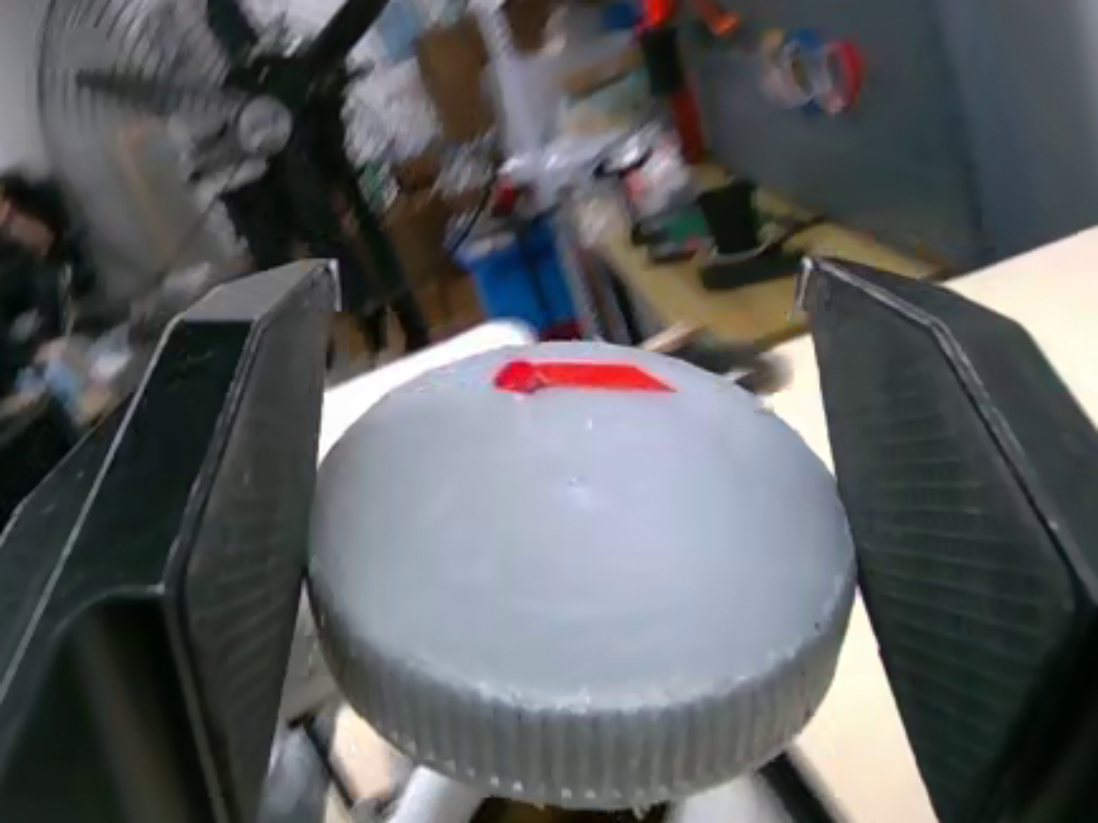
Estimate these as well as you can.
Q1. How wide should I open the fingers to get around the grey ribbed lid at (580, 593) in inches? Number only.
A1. 1.8

